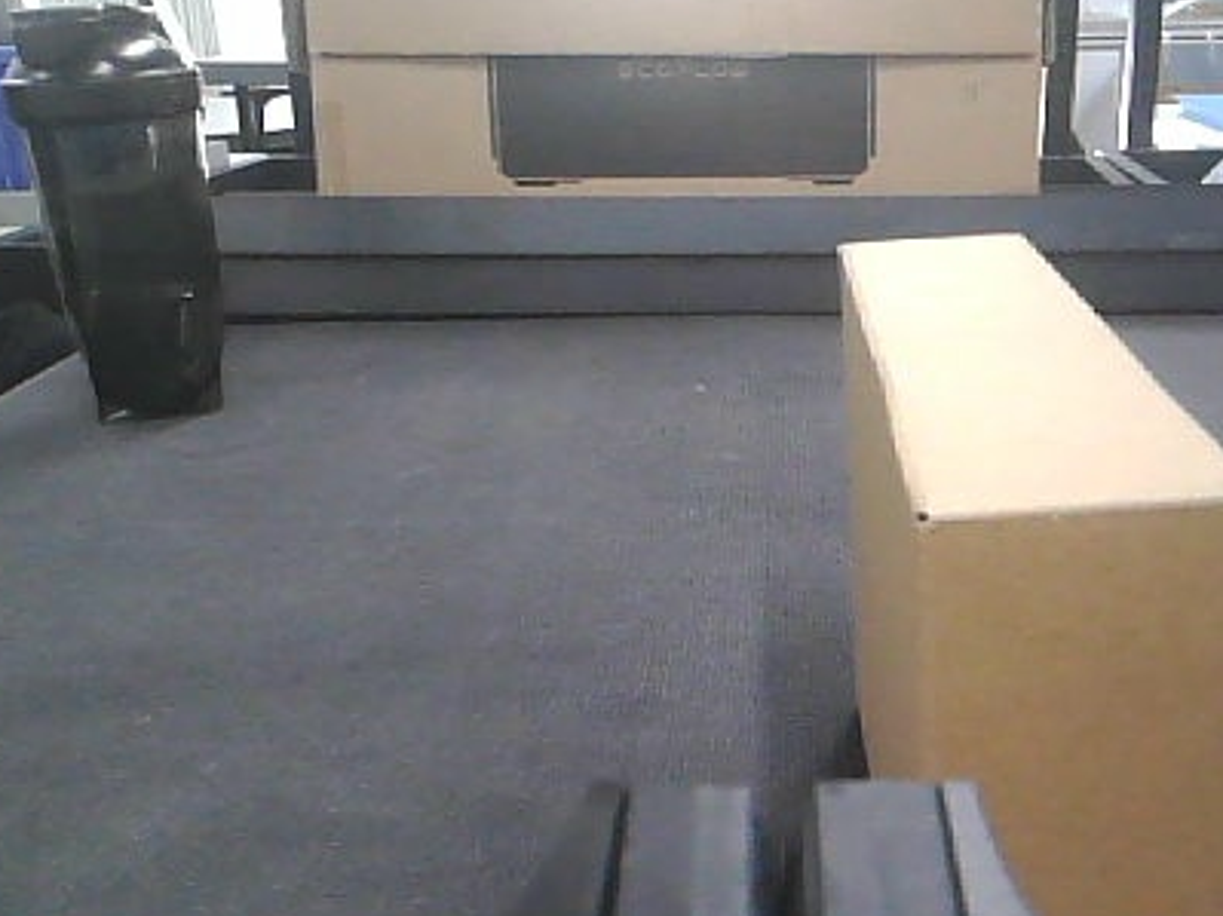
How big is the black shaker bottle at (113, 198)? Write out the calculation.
Real size ≈ 20.1 cm
Edge pixels: (94, 6), (136, 414)
Size in the image = √((136 − 94)² + (414 − 6)²) = 410 px
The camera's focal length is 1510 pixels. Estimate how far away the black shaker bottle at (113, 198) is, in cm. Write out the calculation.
Depth = focal length × real size ÷ size in the image = 1510 × 20.1 ÷ 410 = 74.0 cm
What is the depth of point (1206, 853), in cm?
24.7
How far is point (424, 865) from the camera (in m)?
0.397
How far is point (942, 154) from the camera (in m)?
0.973
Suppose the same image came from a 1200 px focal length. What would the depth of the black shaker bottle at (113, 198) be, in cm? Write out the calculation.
Depth = focal length × real size ÷ size in the image = 1200 × 20.1 ÷ 410 = 58.8 cm
